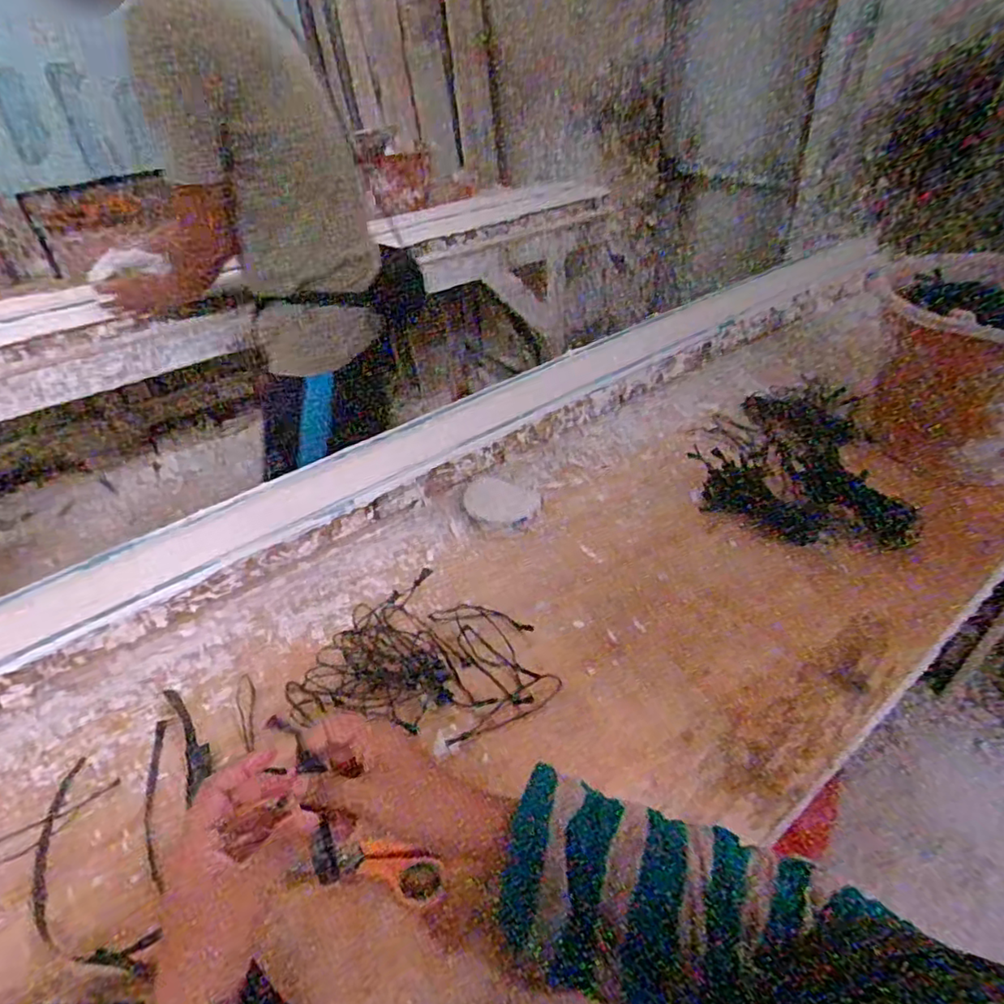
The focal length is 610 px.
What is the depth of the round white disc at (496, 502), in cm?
73.3
